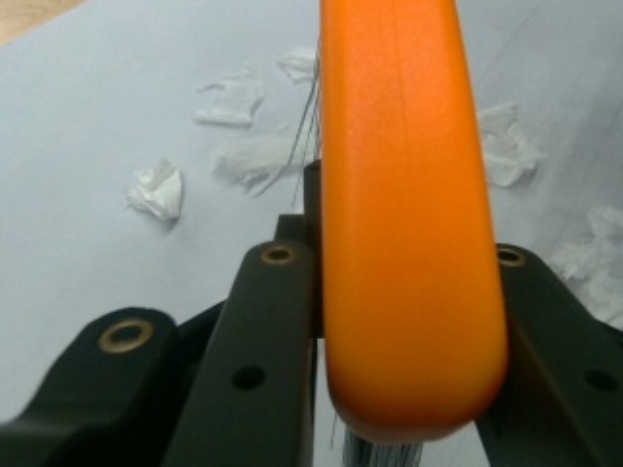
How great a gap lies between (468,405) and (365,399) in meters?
0.015

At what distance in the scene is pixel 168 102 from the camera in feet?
0.939

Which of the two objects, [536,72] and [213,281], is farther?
[536,72]

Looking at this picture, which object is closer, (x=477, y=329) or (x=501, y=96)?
(x=477, y=329)

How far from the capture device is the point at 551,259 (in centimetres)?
21.8

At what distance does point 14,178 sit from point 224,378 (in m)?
0.262

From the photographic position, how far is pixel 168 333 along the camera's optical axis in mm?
67

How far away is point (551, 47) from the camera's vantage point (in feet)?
1.020

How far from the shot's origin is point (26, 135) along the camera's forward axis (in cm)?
27.4

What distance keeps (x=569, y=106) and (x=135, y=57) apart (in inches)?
12.13

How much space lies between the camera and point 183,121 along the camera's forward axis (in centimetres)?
27.7

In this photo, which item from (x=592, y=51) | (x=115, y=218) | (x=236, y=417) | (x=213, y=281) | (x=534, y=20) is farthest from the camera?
(x=534, y=20)

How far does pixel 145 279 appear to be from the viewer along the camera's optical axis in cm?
22.2

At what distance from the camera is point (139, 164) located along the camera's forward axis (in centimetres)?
26.0

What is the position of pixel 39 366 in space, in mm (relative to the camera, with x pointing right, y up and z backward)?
(-124, -61, -201)

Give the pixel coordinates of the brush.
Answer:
(405, 216)

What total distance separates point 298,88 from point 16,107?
0.183 m

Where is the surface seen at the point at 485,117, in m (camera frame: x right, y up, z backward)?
(0.116, 0.077, -0.273)
